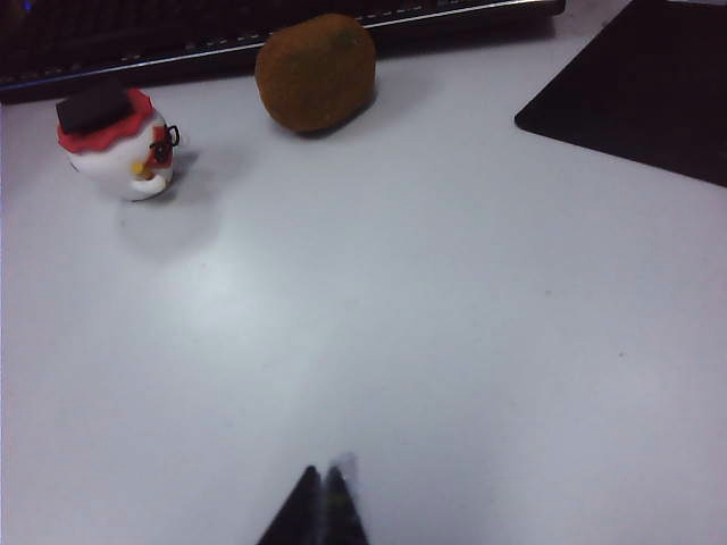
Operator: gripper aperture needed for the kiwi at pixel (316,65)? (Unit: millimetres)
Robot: 69
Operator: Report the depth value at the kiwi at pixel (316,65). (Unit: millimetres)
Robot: 275
